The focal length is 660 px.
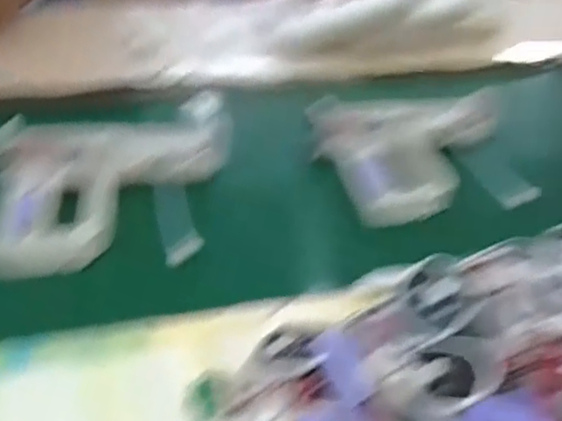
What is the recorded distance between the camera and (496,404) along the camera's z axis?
41.3 cm

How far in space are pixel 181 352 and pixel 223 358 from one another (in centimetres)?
3.0

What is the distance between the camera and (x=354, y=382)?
41.1 centimetres

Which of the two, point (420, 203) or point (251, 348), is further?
point (420, 203)

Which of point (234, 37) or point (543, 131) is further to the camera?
point (234, 37)

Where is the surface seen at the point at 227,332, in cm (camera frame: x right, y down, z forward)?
(-3.9, 9.0, 48.8)

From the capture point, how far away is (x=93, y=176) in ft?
2.004

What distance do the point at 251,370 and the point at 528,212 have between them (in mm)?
383

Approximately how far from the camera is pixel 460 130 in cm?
74.6

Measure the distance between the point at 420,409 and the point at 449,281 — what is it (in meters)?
0.107

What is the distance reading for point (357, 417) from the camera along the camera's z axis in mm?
397

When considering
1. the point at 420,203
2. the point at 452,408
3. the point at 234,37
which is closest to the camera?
the point at 452,408

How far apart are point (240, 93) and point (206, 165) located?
0.103m

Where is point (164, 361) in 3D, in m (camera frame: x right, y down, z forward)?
(-0.080, 0.104, 0.454)

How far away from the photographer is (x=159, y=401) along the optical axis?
0.426 m

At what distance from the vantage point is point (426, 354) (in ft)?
1.422

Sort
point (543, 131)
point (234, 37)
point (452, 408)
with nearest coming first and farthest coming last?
point (452, 408), point (543, 131), point (234, 37)

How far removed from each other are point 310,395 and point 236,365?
2.36 inches

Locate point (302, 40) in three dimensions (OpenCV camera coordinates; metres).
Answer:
(0.032, -0.249, 0.973)

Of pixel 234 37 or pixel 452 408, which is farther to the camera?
pixel 234 37

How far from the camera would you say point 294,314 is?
514 mm

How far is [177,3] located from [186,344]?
88.1 centimetres

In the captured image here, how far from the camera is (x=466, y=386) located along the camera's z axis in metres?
0.405
